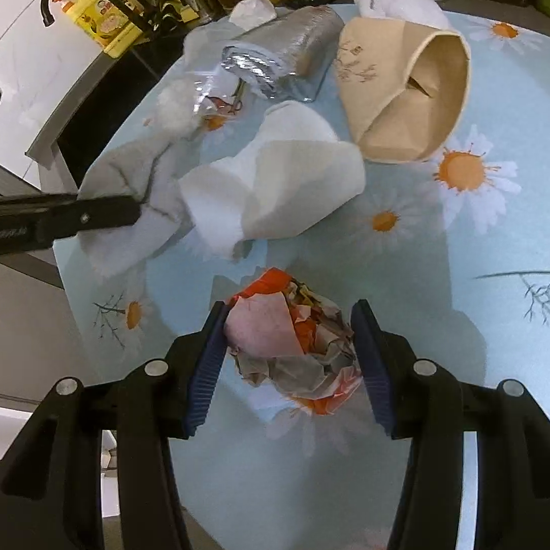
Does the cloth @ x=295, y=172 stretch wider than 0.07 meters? Nope
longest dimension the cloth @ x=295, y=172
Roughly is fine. I'd guess 0.08 meters.
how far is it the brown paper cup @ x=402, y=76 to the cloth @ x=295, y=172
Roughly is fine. I get 0.07 meters.
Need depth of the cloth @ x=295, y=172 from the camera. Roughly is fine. Approximately 0.14 meters.
